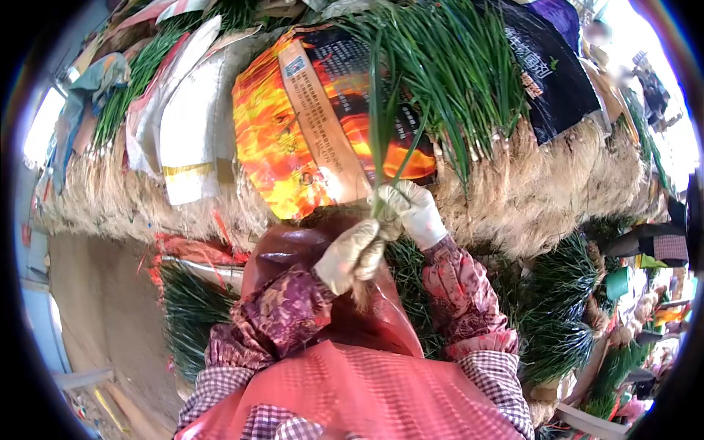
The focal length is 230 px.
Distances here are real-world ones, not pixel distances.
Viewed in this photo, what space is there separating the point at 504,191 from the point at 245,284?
55.1 cm

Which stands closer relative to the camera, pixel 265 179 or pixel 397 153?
pixel 397 153

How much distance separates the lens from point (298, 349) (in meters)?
0.325

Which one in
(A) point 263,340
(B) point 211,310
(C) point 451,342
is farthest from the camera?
(B) point 211,310

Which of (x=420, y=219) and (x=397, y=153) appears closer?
(x=420, y=219)

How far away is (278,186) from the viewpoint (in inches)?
15.99

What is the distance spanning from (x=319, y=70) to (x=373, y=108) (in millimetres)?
155

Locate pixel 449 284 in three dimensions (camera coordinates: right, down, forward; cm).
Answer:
(13.1, 9.5, 30.0)

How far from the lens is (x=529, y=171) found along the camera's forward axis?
36.7cm

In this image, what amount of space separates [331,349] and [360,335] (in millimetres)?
117

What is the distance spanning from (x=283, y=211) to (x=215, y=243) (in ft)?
1.771

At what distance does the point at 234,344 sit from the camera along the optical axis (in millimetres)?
265

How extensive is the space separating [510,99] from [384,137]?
12.38 inches

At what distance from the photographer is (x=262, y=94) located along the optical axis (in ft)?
1.296

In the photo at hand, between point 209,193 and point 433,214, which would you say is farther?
point 209,193

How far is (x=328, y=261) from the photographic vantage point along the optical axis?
308mm

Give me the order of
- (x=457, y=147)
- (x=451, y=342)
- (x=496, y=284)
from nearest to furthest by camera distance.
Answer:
(x=451, y=342) → (x=457, y=147) → (x=496, y=284)

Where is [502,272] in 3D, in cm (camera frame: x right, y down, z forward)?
(64.2, 24.0, 84.3)

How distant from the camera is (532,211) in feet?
1.848

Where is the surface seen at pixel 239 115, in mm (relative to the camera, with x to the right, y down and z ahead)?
(-275, -236, 421)

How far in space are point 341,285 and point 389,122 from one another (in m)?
0.270

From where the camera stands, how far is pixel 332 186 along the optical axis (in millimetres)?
386

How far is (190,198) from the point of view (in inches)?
15.32
